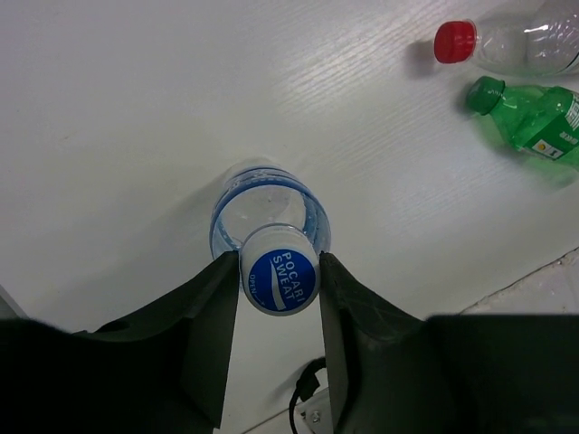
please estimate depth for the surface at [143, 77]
Approx. 29.5 cm.
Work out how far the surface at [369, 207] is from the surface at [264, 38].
Approx. 17.9 cm.
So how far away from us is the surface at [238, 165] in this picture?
Approx. 32.0 cm.
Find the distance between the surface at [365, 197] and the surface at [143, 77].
Approx. 22.4 cm.
